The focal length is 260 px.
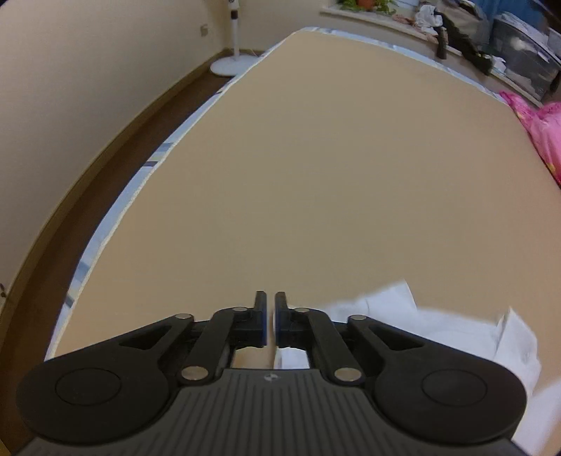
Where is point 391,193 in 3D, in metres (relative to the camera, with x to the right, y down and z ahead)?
(0.221, -0.077, 0.451)

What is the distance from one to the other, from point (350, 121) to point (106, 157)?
125.6 centimetres

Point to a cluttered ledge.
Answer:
[455,31]

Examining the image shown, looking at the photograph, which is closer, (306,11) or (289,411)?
(289,411)

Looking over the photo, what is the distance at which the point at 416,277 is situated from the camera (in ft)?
1.190

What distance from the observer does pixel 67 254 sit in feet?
3.006

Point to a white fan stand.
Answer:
(230, 62)

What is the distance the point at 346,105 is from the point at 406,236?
1.315 feet

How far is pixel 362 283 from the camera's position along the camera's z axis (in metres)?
0.358

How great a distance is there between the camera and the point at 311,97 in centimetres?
62.0

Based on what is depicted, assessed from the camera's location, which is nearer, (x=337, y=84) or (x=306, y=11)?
(x=337, y=84)

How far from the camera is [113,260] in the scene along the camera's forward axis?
0.364 meters

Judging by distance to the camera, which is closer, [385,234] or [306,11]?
[385,234]

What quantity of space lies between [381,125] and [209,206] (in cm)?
46.0

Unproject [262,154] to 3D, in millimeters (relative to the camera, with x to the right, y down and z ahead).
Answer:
(-22, -156, 492)

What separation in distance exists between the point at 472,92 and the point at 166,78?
173.1cm

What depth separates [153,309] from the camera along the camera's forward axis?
0.328 m

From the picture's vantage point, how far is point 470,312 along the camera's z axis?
1.069 feet

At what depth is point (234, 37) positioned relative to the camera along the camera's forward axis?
1.511 meters
